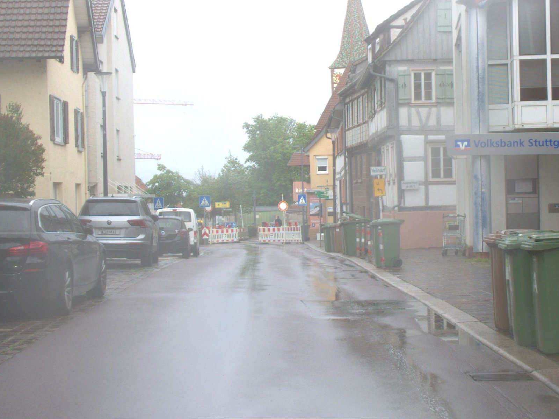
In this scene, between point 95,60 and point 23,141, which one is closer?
point 23,141

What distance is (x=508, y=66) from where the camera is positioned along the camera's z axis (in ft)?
92.9

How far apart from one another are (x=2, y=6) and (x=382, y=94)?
55.5 ft

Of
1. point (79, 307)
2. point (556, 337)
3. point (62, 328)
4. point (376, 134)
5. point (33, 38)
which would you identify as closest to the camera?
point (556, 337)

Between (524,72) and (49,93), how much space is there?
1764cm

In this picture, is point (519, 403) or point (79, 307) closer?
point (519, 403)

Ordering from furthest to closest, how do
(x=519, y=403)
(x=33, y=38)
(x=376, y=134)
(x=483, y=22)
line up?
1. (x=376, y=134)
2. (x=33, y=38)
3. (x=483, y=22)
4. (x=519, y=403)

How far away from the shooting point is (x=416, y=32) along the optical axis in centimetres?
4206

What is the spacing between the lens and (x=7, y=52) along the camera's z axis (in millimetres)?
38369

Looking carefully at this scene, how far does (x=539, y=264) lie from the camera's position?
36.3ft

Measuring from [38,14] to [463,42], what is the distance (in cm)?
1412

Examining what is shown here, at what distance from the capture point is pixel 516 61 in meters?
28.2

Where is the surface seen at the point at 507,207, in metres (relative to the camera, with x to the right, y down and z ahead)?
(5.67, -0.05, 29.73)

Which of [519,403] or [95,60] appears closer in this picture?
[519,403]

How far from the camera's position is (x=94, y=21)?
46.2 m

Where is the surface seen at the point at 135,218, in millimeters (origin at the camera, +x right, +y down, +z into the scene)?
(-3245, 198, 26898)

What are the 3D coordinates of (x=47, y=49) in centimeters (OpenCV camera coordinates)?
(-747, -512, 3853)

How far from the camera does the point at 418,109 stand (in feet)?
139

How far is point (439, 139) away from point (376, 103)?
479 inches

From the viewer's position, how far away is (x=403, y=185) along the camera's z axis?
145 ft

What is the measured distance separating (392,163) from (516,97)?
792 inches

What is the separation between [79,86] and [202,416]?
3641 centimetres

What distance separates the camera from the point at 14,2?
4039 centimetres
